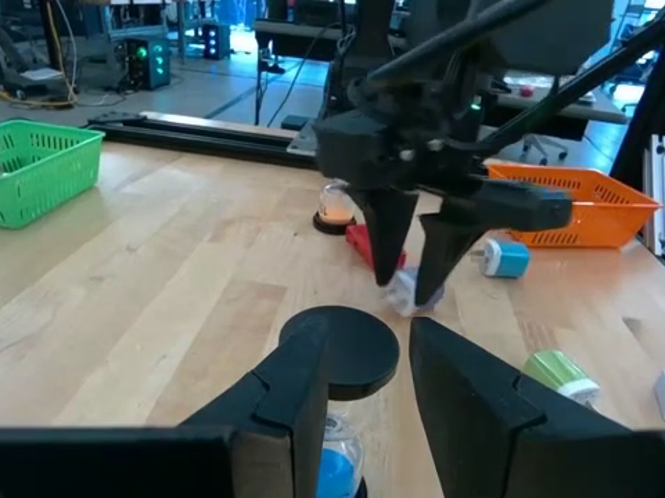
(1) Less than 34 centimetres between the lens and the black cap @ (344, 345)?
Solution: Yes
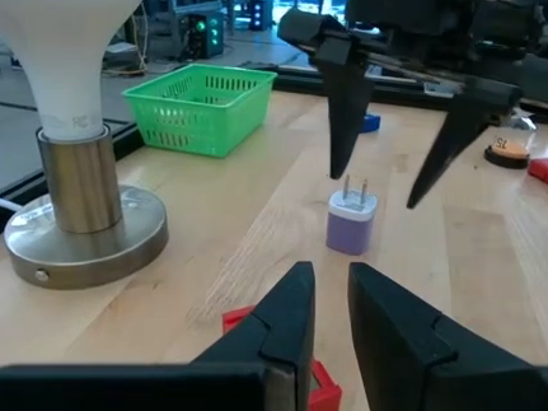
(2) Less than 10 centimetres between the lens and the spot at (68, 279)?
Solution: No
